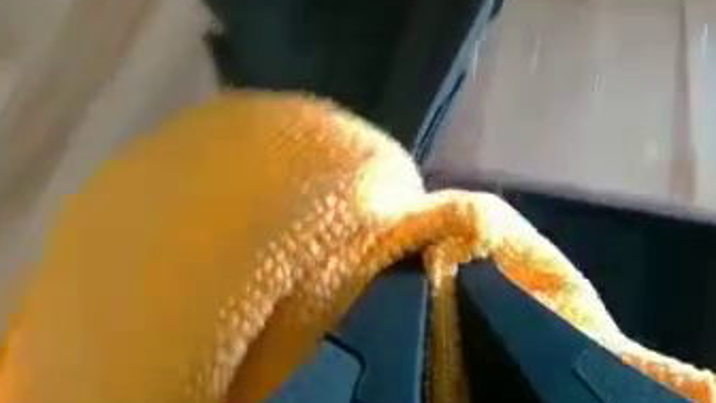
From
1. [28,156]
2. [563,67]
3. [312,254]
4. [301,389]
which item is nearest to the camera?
[301,389]

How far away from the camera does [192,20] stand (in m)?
0.270

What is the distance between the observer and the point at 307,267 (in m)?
0.095

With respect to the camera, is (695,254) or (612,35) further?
(612,35)

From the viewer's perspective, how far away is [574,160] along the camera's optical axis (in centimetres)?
25.4

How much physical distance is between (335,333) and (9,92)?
0.703 feet

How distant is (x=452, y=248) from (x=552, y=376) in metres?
0.035

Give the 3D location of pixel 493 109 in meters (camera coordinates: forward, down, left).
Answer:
(0.261, -0.035, -0.052)

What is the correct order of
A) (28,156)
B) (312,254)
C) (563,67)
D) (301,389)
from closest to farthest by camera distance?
(301,389) < (312,254) < (28,156) < (563,67)

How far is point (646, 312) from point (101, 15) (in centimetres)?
22.6

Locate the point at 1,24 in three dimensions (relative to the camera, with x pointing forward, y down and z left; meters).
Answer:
(0.261, -0.067, 0.134)

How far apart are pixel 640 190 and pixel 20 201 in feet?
0.703

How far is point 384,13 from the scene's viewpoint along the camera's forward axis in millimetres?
110

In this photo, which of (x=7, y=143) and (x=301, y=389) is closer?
(x=301, y=389)

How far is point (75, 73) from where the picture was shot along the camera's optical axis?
253mm

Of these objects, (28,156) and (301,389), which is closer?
(301,389)

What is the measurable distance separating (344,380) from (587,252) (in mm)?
186

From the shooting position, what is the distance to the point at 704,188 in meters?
0.253

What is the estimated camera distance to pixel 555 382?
66 mm

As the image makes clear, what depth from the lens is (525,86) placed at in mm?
268

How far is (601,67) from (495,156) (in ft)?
0.225

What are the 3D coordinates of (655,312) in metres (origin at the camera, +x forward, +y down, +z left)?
(0.226, 0.036, -0.098)

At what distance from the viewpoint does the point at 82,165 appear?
23.6cm
